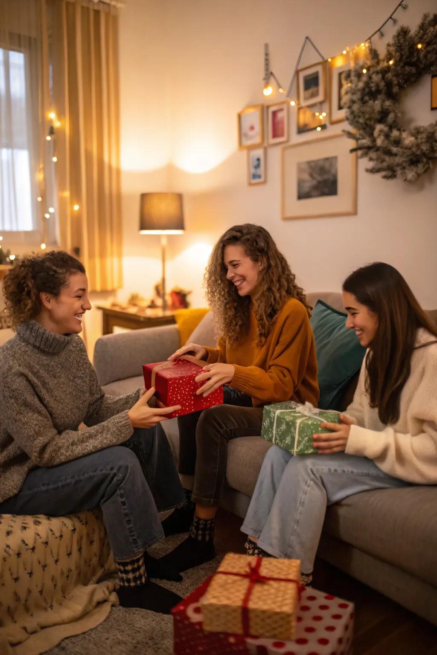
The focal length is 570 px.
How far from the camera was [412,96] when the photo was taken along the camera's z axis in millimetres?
2520

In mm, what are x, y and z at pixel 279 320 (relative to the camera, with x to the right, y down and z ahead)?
(215, -23, 2021)

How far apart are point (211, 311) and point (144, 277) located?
1.58 meters

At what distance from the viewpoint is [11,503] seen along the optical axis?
1644mm

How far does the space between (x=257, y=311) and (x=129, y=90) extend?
9.20 feet

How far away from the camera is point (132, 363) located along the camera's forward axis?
290 cm

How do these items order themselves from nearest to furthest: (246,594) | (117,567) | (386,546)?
(246,594) < (386,546) < (117,567)

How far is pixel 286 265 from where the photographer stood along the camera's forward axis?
2.16 m

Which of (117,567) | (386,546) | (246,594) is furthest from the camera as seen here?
(117,567)

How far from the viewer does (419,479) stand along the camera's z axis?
1.54m

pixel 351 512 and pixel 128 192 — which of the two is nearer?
pixel 351 512

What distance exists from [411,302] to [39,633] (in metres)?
1.36

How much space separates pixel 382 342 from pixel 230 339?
78 cm

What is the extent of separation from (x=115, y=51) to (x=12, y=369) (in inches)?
125

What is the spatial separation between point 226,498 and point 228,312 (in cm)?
70

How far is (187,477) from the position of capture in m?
2.13

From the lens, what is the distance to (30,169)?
12.4 ft

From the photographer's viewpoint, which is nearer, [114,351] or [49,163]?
[114,351]

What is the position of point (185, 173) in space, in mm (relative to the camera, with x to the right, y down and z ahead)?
(-247, -1151, 4270)

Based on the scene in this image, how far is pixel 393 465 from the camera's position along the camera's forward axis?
60.8 inches

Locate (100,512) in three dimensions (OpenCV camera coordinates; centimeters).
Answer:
(-36, 56, 174)

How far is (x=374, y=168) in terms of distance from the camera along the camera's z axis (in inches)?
101

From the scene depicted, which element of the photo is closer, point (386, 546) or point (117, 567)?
point (386, 546)
